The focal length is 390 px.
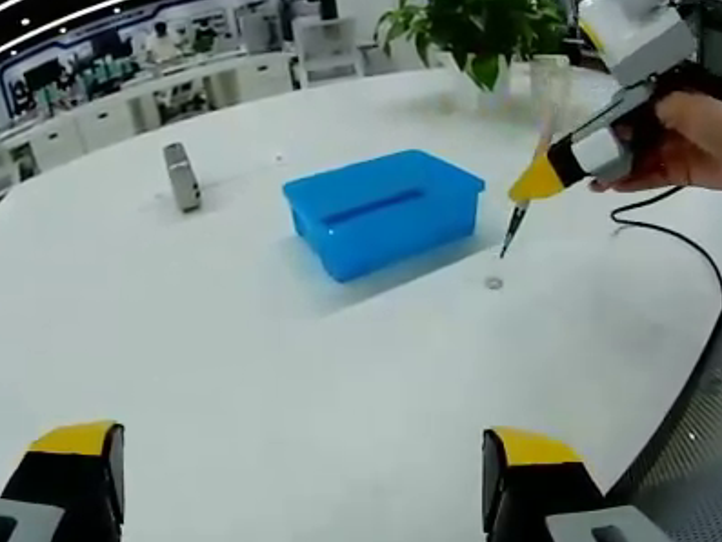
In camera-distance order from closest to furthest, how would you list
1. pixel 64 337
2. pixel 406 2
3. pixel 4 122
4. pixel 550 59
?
1. pixel 64 337
2. pixel 550 59
3. pixel 406 2
4. pixel 4 122

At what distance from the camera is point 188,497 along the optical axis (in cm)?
17.7

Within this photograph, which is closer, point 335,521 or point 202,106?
point 335,521

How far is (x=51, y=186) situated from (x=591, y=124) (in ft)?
3.24

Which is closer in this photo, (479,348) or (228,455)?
(228,455)

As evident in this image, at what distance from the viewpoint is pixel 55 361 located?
25.6 centimetres

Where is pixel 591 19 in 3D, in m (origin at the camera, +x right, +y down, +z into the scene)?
(0.153, -0.151, 0.170)

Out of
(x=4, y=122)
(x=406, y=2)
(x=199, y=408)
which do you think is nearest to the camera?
(x=199, y=408)

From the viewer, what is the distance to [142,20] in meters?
3.73

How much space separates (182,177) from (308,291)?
24.9 centimetres

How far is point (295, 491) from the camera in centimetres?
18.5

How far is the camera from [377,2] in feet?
8.91

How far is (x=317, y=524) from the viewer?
16.9cm

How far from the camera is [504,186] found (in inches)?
17.71

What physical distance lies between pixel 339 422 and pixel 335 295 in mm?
119

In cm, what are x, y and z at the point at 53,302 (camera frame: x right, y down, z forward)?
(-33.4, 4.3, 32.2)

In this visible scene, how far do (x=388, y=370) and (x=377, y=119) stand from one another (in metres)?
0.60

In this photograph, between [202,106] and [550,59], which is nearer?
[550,59]

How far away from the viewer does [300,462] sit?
0.655ft

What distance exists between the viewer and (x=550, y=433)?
7.82 inches

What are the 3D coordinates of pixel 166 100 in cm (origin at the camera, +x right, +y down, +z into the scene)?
(-223.5, -198.6, 373.7)

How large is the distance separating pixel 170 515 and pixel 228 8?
558.3cm

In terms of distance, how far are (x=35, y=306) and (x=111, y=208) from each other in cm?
23.7
